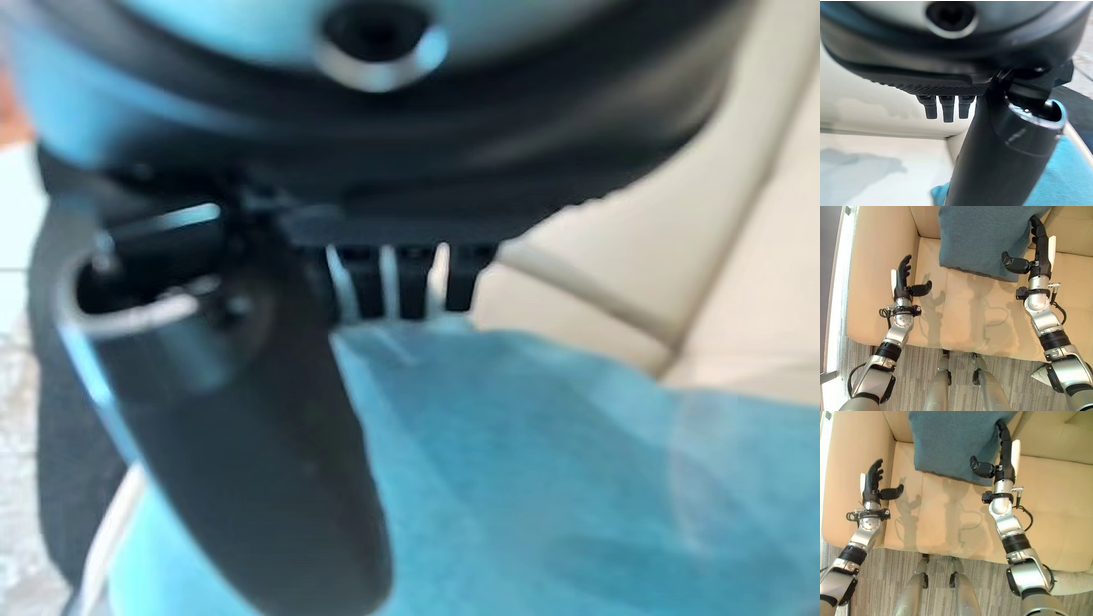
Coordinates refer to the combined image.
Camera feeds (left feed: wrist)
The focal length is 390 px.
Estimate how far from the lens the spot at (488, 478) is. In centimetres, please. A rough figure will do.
15 centimetres
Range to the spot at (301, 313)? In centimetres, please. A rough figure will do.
7 centimetres
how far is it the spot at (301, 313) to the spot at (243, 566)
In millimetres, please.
54 millimetres
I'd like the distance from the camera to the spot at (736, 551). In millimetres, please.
107 millimetres
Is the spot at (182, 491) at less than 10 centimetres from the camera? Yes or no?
yes
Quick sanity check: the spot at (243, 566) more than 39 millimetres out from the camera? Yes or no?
yes
